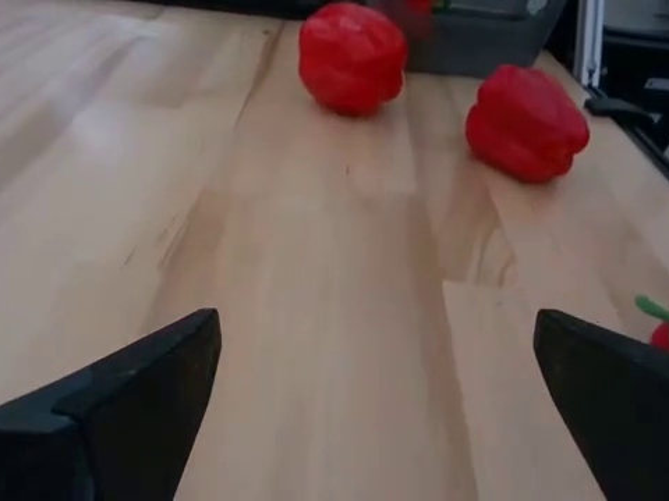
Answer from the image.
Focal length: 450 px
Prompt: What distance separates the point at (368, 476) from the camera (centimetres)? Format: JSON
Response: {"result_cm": 16.1}

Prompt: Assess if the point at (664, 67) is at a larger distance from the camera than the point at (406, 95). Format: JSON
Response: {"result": true}

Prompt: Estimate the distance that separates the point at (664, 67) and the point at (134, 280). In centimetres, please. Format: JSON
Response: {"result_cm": 64.7}

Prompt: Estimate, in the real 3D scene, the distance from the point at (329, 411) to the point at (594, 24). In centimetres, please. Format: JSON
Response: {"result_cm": 51.4}

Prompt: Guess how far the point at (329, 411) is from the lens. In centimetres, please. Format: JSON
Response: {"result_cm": 17.9}

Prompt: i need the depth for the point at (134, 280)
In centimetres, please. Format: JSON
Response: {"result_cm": 22.1}

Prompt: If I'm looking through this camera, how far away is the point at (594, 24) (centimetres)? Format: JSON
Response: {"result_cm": 47.9}

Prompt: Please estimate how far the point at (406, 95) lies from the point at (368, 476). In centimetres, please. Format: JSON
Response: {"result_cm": 34.7}

